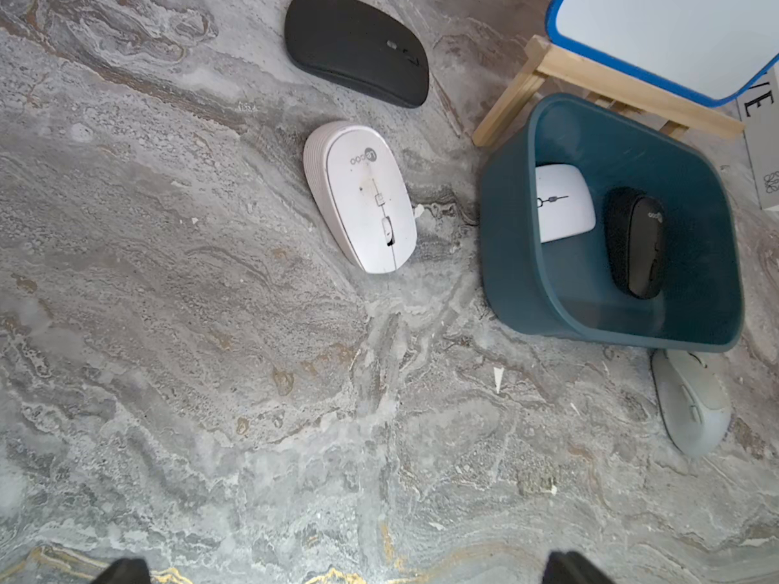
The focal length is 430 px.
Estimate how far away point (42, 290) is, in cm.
21.4
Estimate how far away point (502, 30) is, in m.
0.380
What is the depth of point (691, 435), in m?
0.381
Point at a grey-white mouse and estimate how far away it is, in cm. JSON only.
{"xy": [695, 407], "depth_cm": 37.2}
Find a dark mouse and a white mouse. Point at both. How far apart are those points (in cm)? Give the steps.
Dark mouse: at (347, 42), depth: about 29.2 cm
White mouse: at (351, 168), depth: about 26.6 cm
Offset across the image: about 8.8 cm
Depth offset = 29.2 - 26.6 = 2.6 cm
Distance = sqrt(offset across the image^2 + depth offset^2) = sqrt(8.8^2 + 2.6^2) = 9.2 cm
